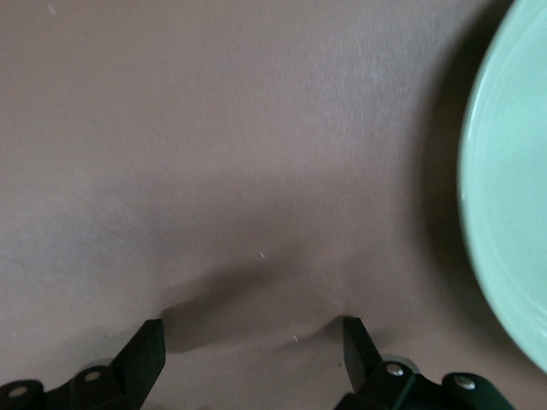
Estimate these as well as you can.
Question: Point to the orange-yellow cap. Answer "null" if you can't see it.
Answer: null

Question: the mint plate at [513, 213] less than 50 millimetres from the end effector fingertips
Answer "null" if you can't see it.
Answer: no

